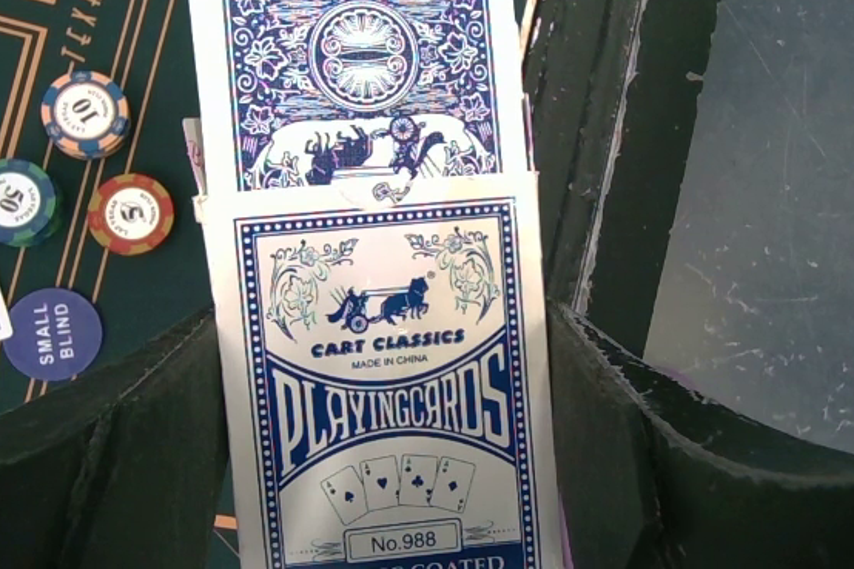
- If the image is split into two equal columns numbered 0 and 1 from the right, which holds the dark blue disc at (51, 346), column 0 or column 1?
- column 1
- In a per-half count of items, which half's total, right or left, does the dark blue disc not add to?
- right
